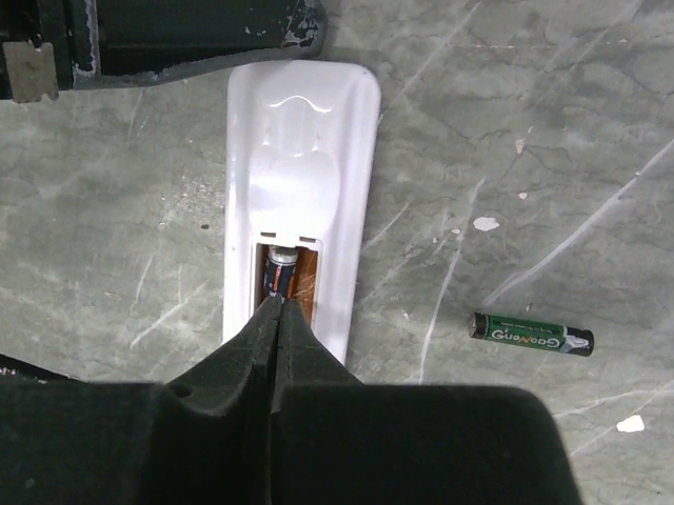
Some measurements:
**What's the depth of the white remote control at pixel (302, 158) in this frame in inches? Leave out the unit.**
6.2

**Could you tell me how far to the left or right the white remote control is from the fingers in inches?**
right: 0.3

